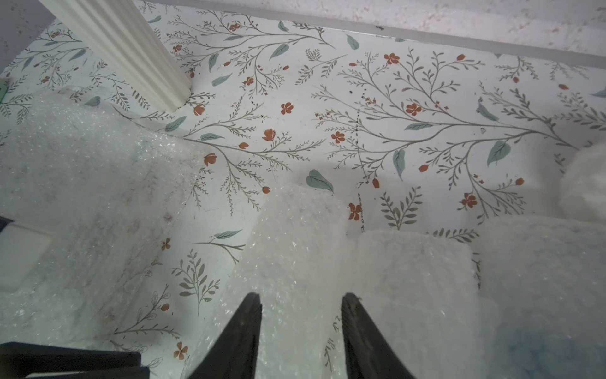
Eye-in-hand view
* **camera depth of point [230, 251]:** 211 mm
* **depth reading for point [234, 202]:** 229 mm
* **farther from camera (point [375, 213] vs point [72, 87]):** Point [72, 87]
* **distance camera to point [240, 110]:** 272 mm
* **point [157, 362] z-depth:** 186 mm
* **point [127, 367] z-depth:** 140 mm
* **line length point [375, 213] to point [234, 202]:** 147 mm
